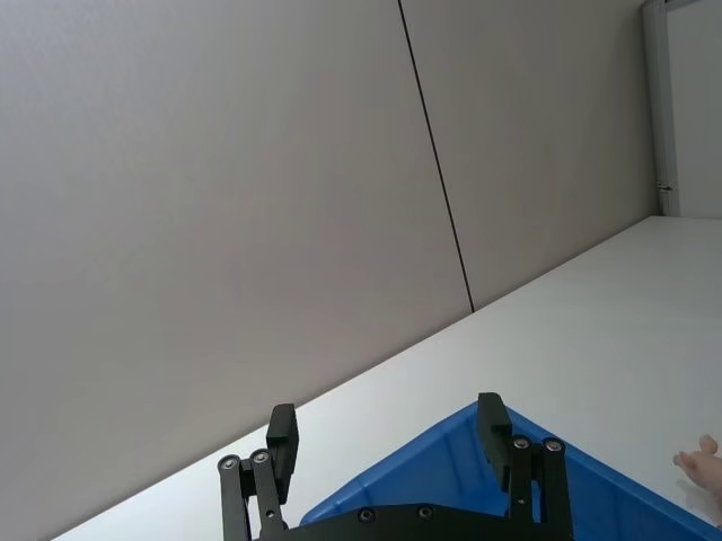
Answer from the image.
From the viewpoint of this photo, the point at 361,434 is 466 millimetres away.
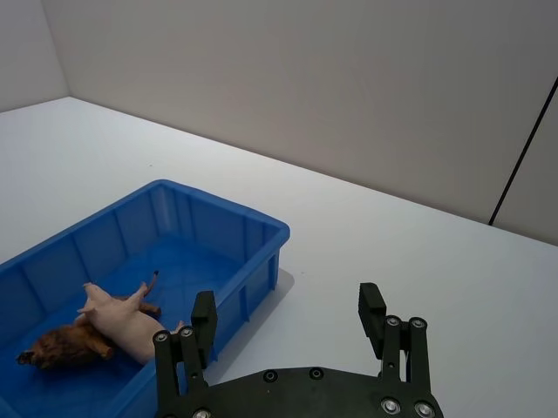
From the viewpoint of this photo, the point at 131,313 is 274 millimetres away.
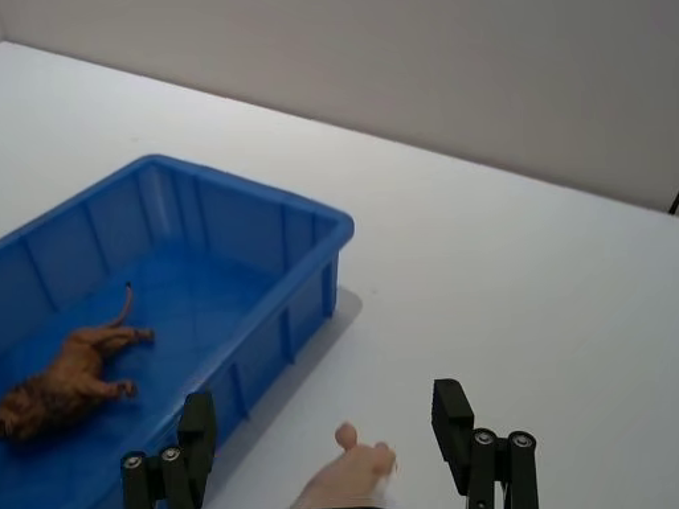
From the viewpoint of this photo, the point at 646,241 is 435 millimetres away.
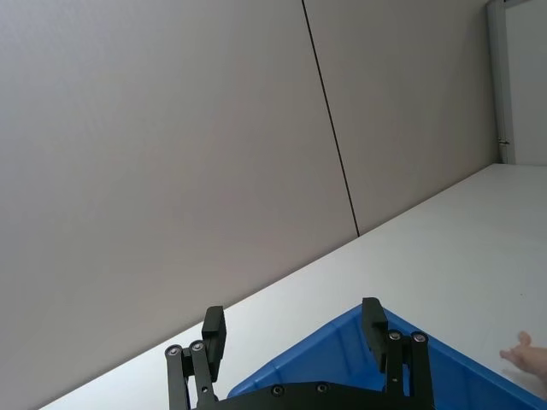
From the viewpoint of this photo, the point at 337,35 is 575 millimetres away.
